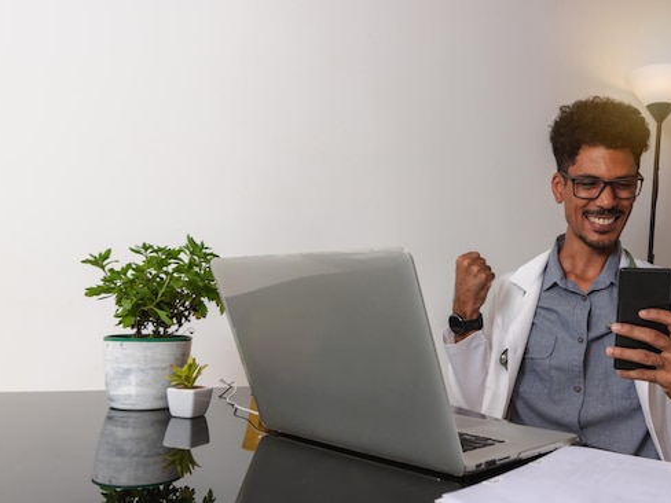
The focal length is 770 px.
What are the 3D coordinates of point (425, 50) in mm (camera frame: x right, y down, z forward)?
(314, -702, 2677)

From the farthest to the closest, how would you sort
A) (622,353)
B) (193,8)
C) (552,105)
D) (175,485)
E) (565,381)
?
1. (552,105)
2. (193,8)
3. (565,381)
4. (622,353)
5. (175,485)

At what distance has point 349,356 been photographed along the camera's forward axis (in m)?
0.94

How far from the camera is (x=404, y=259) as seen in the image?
0.82 meters

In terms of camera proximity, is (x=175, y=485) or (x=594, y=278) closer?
(x=175, y=485)

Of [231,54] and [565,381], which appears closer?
[565,381]

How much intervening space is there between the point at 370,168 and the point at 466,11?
0.72 m

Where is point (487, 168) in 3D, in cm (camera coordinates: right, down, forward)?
(55, -30, 279)

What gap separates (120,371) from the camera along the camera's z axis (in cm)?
140

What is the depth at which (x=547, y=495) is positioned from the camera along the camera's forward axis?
747 mm

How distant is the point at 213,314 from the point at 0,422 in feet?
3.45

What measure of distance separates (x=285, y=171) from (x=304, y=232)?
0.20 meters

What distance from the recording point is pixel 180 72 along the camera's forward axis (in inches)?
88.3

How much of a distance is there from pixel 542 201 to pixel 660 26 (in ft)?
3.27

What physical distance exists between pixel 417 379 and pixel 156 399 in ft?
2.30

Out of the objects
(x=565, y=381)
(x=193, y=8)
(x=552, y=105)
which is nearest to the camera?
(x=565, y=381)

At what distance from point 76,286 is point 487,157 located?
1504 mm

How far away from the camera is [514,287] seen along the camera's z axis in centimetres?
202

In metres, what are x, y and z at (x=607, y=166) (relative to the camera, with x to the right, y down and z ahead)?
(0.68, -0.21, 1.93)

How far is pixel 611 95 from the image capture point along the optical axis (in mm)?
3084

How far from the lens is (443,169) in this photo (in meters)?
2.70

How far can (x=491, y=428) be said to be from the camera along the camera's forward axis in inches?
46.3
